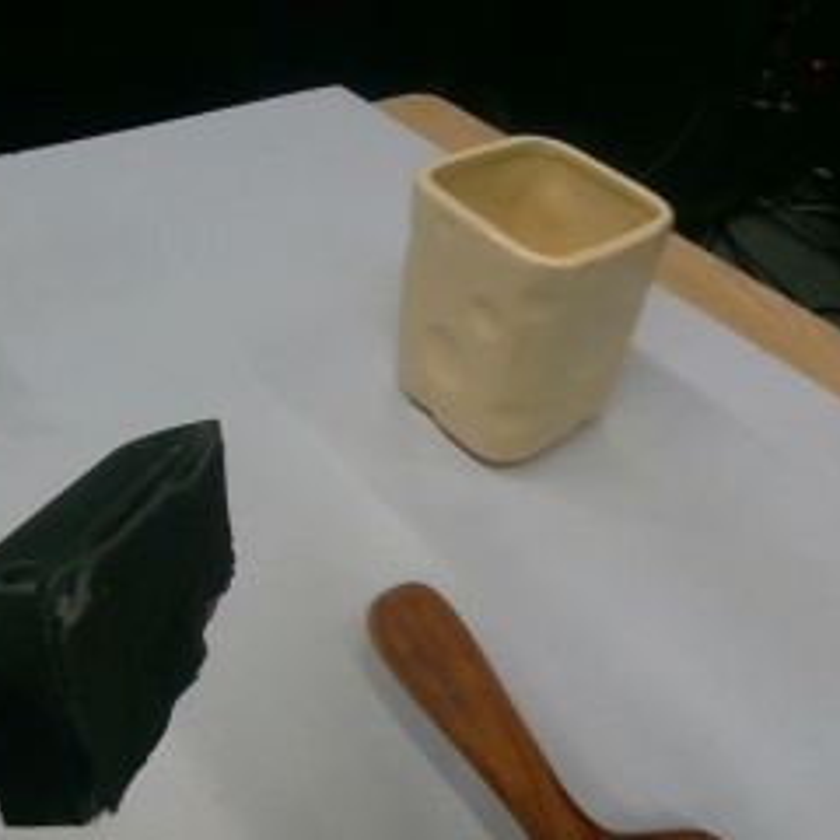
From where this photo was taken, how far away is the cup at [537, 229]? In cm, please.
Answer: 34.2
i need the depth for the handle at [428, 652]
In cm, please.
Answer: 25.2
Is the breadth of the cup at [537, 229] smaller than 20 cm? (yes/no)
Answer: Yes.
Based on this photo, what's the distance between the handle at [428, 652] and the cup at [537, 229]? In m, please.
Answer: 0.191
